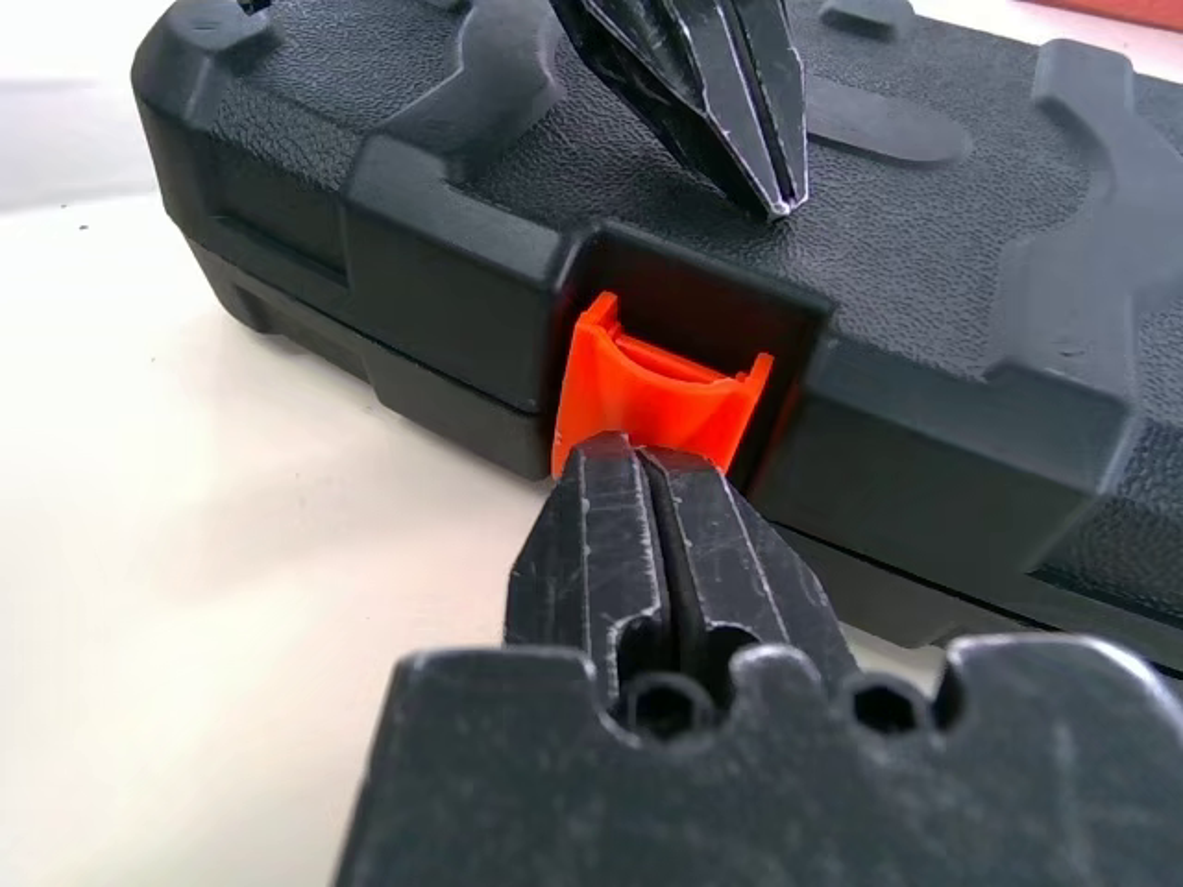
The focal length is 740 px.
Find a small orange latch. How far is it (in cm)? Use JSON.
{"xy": [625, 387], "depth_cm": 10.0}
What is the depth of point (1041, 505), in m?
0.095
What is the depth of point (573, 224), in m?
0.109
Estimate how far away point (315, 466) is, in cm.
15.0
